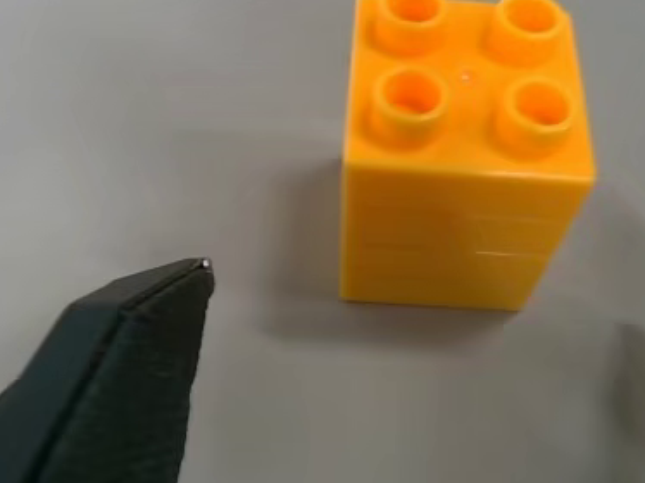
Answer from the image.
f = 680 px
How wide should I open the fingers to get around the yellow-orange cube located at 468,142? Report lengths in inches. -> ~1.2 in
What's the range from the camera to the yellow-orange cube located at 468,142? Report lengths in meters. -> ~0.087 m
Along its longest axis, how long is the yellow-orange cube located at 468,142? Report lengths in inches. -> ~1.8 in
